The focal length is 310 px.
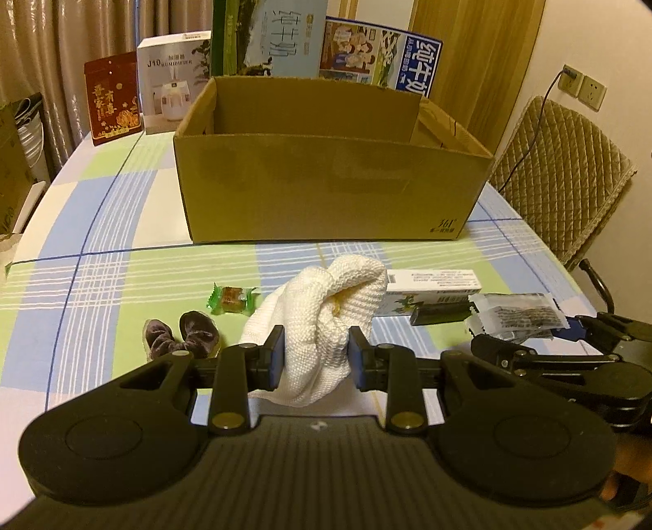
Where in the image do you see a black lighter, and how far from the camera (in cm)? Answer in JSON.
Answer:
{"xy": [439, 314], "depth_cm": 28.1}

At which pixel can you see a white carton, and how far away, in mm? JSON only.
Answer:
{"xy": [433, 285], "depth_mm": 275}

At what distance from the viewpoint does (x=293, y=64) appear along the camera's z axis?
476mm

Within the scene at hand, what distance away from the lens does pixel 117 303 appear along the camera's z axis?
0.250m

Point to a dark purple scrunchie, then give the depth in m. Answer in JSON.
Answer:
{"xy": [199, 334], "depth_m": 0.211}

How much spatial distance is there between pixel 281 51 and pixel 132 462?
58.8 centimetres

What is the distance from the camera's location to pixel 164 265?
0.963 feet

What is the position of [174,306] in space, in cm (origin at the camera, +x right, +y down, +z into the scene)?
(-14.3, 4.0, 26.3)

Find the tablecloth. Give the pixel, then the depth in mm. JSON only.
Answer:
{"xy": [100, 277], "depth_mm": 264}

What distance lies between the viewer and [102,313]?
0.238 m

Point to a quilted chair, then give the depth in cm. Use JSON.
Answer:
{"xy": [560, 178], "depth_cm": 67.5}

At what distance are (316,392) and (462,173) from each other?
0.894 ft

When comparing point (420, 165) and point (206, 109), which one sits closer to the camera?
point (420, 165)

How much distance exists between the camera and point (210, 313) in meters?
0.265

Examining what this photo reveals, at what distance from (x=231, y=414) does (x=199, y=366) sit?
35 mm

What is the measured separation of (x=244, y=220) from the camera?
307mm

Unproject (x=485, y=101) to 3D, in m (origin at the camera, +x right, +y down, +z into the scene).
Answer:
(0.517, -0.520, 0.788)

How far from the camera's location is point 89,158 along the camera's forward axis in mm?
409

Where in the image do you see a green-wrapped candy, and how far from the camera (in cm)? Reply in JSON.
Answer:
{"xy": [232, 299], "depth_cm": 26.3}

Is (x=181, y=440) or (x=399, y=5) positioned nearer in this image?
(x=181, y=440)

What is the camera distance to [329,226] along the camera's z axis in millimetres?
332

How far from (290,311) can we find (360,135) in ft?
1.351

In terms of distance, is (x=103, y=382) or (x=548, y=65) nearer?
(x=103, y=382)
